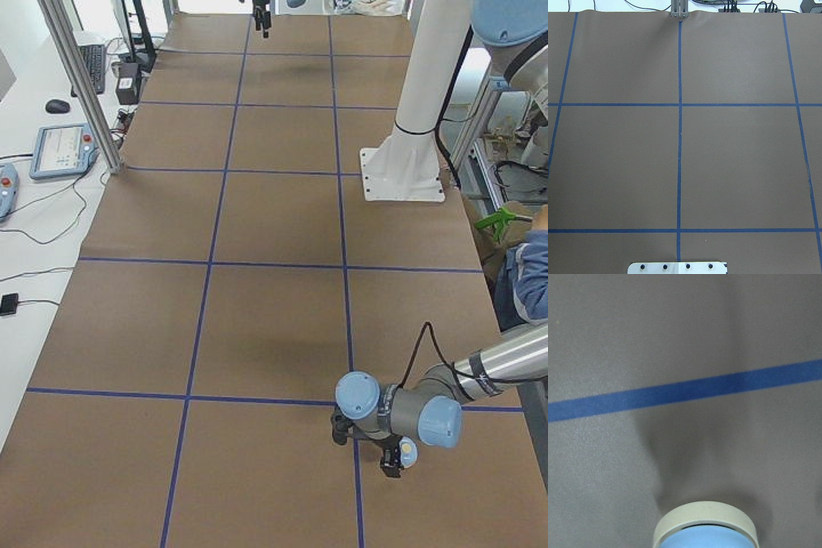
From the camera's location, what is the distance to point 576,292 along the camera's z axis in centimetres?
11.9

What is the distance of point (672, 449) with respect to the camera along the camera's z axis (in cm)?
15.3

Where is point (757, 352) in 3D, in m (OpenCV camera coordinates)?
(0.035, -0.028, 0.127)

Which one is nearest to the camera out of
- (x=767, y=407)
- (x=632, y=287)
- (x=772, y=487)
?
(x=632, y=287)

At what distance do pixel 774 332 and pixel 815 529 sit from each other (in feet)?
0.461

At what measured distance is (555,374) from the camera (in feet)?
0.445

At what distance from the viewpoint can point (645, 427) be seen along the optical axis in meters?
0.148

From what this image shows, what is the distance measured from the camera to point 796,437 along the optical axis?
147mm

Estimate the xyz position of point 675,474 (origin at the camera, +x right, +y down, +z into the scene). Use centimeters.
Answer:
(-0.6, 3.9, 16.1)

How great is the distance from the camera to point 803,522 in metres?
0.176

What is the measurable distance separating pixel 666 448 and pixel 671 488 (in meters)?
0.030

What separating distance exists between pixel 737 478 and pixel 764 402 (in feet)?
0.172

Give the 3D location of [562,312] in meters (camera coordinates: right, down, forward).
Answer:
(-0.055, -0.044, 0.123)

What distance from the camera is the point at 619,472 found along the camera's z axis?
162 mm

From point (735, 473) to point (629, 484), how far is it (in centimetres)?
6.6

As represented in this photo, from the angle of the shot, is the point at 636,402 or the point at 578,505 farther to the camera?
the point at 578,505

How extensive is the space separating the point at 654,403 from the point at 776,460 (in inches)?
3.10

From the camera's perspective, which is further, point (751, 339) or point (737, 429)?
point (737, 429)

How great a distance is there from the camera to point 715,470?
159mm

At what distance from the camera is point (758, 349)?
0.127 m

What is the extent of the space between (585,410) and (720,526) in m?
0.097

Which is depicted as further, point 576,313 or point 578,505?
point 578,505

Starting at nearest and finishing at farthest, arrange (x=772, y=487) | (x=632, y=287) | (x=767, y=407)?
(x=632, y=287) → (x=767, y=407) → (x=772, y=487)
